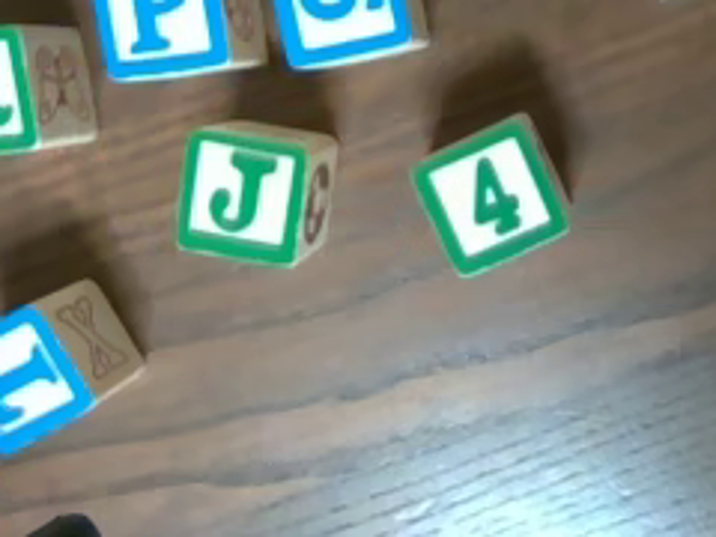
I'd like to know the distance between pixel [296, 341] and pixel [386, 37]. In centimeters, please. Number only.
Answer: 9.5
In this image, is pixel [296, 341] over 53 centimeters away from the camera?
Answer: no
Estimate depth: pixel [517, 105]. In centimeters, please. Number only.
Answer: 25.5
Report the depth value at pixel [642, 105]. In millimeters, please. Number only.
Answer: 247
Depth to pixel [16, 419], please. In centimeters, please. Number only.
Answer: 27.0
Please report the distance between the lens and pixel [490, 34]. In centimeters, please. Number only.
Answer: 25.3
